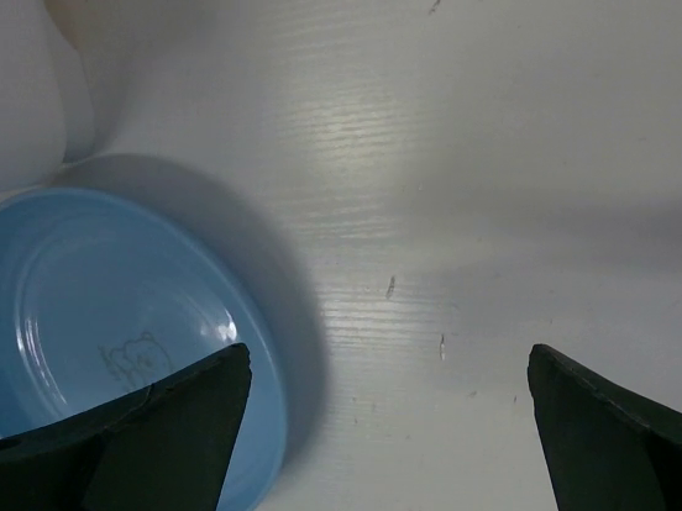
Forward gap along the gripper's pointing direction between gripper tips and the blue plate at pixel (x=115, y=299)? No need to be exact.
8 centimetres
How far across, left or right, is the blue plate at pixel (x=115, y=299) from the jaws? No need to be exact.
left by 15 centimetres
